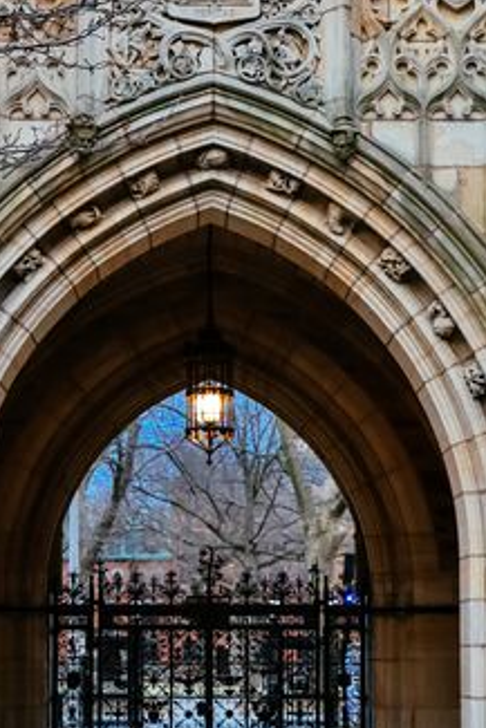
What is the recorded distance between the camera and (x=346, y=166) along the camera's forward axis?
11.8m

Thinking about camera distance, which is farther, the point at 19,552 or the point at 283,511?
the point at 283,511

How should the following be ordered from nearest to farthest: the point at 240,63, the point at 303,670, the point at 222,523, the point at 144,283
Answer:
1. the point at 240,63
2. the point at 144,283
3. the point at 303,670
4. the point at 222,523

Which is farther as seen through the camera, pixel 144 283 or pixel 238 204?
pixel 144 283

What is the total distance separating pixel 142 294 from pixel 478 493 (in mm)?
4382

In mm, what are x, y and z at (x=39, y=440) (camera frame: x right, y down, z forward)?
(-1593, 594, 16244)

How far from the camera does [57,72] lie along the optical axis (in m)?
11.7

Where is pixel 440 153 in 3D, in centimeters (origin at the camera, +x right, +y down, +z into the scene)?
(113, -120, 1182)

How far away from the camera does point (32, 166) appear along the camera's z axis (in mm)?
11690

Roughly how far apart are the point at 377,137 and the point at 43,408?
5.22 metres

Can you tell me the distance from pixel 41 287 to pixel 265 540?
2918 centimetres

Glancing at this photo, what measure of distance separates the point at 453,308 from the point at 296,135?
1.33 meters

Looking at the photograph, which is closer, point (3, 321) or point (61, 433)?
point (3, 321)

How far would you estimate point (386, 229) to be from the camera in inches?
467

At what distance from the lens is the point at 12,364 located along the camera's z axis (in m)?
12.0

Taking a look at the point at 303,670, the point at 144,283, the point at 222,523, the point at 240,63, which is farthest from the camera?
the point at 222,523

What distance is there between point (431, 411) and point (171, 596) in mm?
5293

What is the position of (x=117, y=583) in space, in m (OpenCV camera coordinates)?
(-1.01, 1.77, 16.88)

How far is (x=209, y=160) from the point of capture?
39.1ft

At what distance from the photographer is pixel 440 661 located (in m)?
15.9

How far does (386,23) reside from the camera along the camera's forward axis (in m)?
11.9

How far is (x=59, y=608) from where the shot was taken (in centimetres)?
1619

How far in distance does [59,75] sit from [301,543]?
27.2 metres
